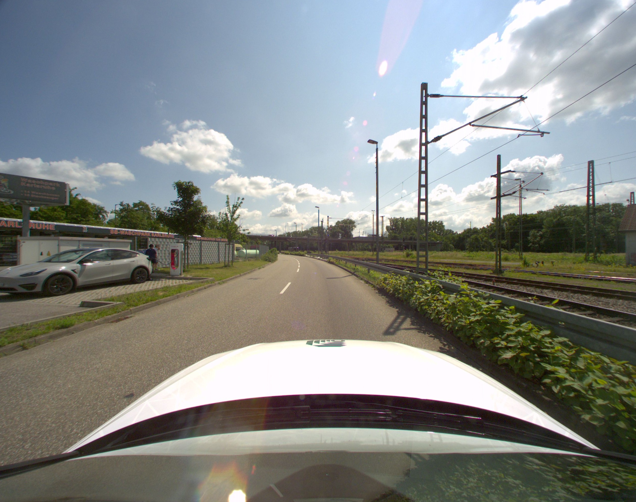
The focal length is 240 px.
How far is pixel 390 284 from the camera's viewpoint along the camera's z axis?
7175mm

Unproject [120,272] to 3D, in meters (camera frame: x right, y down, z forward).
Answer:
(-8.50, 0.97, 10.00)

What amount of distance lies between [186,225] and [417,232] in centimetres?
1309

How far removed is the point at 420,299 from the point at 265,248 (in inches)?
1578

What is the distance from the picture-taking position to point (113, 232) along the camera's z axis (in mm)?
28875

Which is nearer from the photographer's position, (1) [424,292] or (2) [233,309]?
(1) [424,292]

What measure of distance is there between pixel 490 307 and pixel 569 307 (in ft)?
21.9

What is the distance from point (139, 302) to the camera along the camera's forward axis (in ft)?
21.8

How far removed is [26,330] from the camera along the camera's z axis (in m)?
4.45

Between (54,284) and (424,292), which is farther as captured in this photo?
(54,284)

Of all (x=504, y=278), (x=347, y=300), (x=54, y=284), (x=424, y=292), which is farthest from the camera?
(x=504, y=278)

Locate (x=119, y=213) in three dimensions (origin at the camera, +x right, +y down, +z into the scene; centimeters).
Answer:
(-4927, -872, 5767)

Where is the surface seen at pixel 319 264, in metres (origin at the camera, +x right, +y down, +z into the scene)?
(-0.31, 1.53, 24.71)

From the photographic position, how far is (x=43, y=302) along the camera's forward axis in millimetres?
7001

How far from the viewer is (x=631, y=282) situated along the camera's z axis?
12704 mm

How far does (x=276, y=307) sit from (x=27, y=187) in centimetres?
1589

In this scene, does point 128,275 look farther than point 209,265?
No

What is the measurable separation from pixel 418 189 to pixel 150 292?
388 inches

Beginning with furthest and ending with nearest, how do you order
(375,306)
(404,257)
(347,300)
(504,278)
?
(404,257) → (504,278) → (347,300) → (375,306)

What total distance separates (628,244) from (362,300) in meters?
32.3

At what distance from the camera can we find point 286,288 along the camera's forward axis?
9.79 meters

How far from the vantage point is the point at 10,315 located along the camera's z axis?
5.69 meters

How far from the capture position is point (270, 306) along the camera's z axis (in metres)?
6.65
